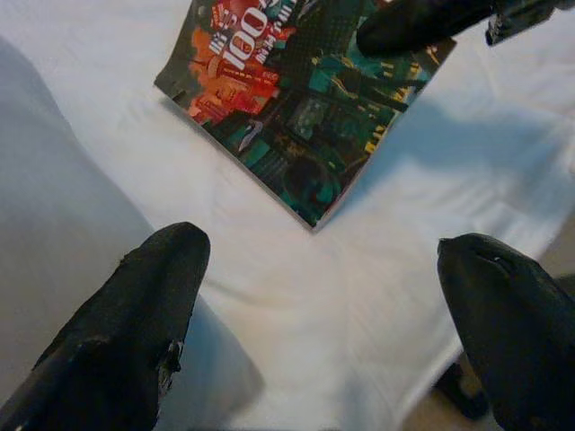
The distance between the lens and the book located at [306, 108] is 256 millimetres.
The surface at [401, 23] is at a depth of 195 millimetres.
The surface at [45, 160] appears at a camera distance of 166 millimetres.
From the lens, the surface at [109, 321] is about 61 millimetres away.
Depth-wise, the surface at [42, 70] exceeds the surface at [464, 241] by 280 millimetres.
Depth-wise, of the surface at [148, 286] and the surface at [390, 380], the nearer is the surface at [148, 286].
